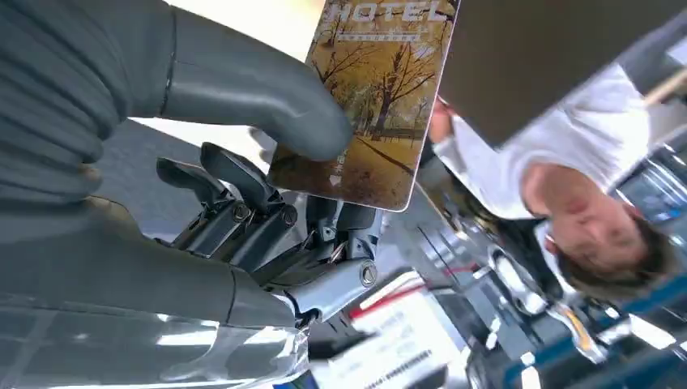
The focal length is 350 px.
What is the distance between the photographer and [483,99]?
0.297m

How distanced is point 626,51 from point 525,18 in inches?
3.43

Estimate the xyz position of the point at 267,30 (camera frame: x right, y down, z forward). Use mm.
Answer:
(-83, -181, 378)

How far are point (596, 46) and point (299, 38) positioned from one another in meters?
0.292

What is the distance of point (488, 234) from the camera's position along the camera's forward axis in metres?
1.917

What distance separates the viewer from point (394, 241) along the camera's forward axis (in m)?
3.878

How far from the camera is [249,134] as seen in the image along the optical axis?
489mm

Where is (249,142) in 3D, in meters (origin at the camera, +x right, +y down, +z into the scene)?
(-0.135, -0.079, 0.504)

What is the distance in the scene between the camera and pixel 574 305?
172.7 centimetres

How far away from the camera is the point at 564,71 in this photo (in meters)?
0.268

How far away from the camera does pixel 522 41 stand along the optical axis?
0.296 meters

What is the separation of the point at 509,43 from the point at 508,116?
74 millimetres

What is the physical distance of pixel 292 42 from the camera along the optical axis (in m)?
0.408

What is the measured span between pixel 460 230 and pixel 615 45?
5.999ft

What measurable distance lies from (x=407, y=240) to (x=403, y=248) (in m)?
0.105

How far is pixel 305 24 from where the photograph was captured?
39.7 cm

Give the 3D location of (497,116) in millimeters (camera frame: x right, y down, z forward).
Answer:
(125, -66, 285)
